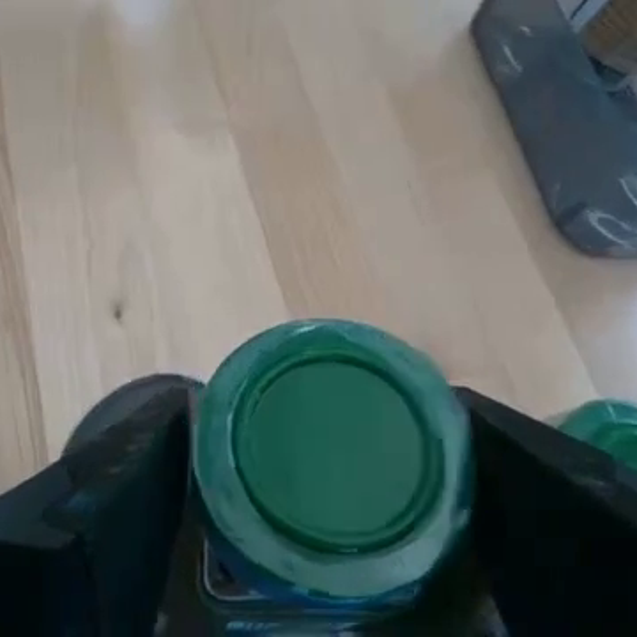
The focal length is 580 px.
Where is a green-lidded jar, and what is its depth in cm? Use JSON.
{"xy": [333, 462], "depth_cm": 8.3}
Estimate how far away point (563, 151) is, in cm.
29.3
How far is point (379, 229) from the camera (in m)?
0.258
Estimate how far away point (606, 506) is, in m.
0.064
